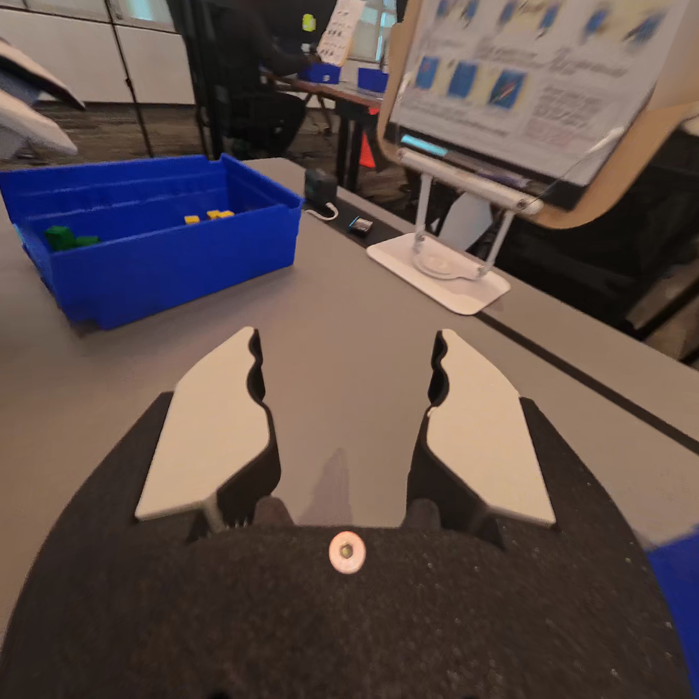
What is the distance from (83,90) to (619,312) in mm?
5530

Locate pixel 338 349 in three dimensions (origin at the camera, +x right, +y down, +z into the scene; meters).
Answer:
(-0.013, 0.000, 0.357)

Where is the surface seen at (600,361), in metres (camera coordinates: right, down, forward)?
(0.352, 0.017, 0.411)

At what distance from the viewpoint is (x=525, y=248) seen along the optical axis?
1096mm

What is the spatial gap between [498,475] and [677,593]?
0.25 meters

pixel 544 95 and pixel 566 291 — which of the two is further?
pixel 566 291

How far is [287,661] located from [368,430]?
254mm

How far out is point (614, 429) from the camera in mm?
330

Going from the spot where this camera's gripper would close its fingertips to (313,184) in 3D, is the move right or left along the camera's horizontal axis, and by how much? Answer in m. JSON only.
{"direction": "left", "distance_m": 0.075}

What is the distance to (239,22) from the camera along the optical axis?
1.77m

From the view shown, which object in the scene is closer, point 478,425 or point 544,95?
point 478,425

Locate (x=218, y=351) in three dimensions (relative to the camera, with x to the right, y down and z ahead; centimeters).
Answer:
(-4.7, 0.1, 10.5)

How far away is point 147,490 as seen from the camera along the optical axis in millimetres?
61

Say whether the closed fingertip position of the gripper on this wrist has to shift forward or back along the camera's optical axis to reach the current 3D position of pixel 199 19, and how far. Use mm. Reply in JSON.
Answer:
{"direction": "forward", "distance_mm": 829}

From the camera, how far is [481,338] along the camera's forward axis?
0.41 m

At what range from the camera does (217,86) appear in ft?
6.47

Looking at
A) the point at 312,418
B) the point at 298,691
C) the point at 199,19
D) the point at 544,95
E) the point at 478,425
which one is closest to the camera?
the point at 298,691

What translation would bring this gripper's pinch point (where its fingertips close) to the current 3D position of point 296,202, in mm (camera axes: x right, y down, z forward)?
(-73, -196, 266)

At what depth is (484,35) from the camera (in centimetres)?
32.9

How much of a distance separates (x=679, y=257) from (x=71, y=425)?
138.0 centimetres

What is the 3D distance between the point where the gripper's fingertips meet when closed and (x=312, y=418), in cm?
16.8

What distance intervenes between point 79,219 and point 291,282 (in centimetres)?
29.6

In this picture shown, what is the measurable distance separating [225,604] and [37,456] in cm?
30.0

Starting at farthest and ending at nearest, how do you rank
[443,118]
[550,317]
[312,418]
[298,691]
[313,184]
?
[313,184], [550,317], [443,118], [312,418], [298,691]

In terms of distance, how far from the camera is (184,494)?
0.200ft

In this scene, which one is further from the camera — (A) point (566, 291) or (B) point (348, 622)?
(A) point (566, 291)

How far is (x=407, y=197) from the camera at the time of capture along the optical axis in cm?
298.5
